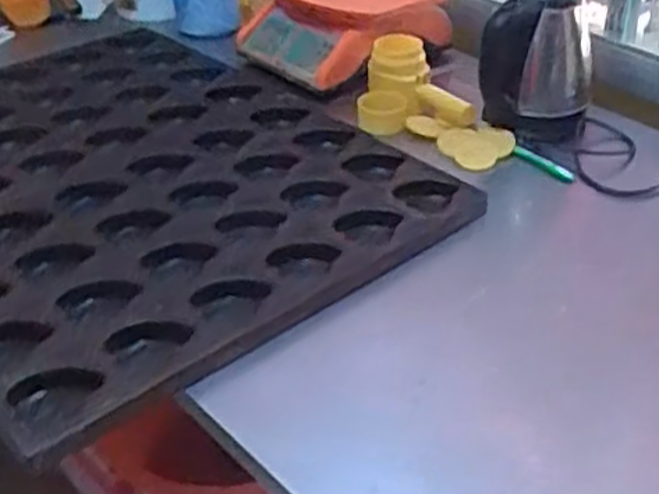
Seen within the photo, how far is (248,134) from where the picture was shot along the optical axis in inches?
49.34

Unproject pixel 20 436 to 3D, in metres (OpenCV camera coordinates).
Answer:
(-0.271, 0.167, 0.807)

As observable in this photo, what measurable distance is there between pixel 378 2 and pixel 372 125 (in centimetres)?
20.6

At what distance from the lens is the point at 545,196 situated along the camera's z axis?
3.764ft

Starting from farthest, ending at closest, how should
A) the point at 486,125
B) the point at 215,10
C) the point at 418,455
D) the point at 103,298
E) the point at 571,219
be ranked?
the point at 215,10 → the point at 486,125 → the point at 571,219 → the point at 103,298 → the point at 418,455

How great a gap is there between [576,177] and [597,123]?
0.418 feet

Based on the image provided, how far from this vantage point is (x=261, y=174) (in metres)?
1.181

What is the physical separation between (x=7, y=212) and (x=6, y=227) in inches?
1.95

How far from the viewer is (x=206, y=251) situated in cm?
104.0

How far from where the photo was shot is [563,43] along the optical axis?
4.130 feet

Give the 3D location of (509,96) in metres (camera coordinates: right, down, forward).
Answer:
(0.263, -0.220, 1.254)

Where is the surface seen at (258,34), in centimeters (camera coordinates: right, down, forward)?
(-12.1, -37.0, 152.5)

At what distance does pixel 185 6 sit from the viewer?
1.569 metres

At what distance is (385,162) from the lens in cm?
115.6

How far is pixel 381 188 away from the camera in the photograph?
44.09 inches

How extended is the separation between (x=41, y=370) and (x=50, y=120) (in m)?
0.575

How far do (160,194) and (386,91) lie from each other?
0.375m

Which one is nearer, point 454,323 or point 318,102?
point 454,323

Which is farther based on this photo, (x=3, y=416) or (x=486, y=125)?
(x=486, y=125)

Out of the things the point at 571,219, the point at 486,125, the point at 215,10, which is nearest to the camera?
the point at 571,219

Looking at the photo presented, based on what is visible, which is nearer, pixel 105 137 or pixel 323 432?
pixel 323 432

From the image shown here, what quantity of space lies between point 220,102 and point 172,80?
11.5cm

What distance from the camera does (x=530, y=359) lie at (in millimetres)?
929
